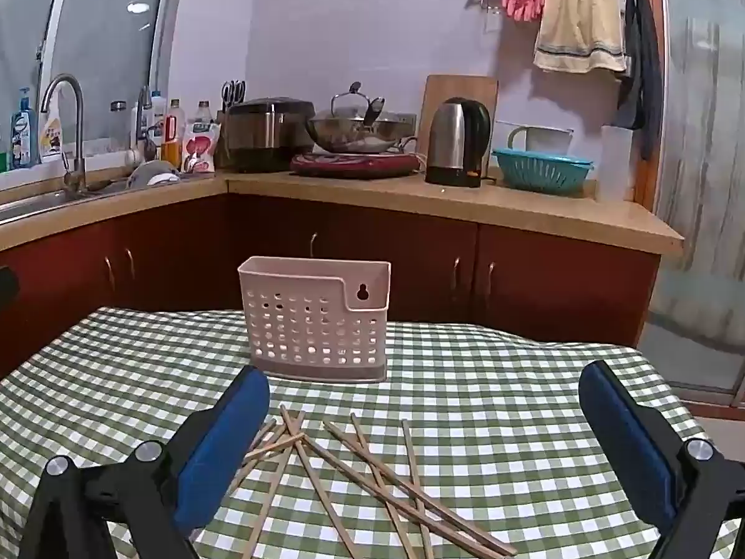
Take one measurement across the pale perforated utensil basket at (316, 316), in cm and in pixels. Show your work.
True size ≈ 15.4 cm
Opposite edges: (309, 378), (314, 259)
Apparent size = √((314 − 309)² + (378 − 259)²) = 119 px
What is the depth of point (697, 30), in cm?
103.1
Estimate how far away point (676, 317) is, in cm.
135.5
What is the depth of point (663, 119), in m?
1.129
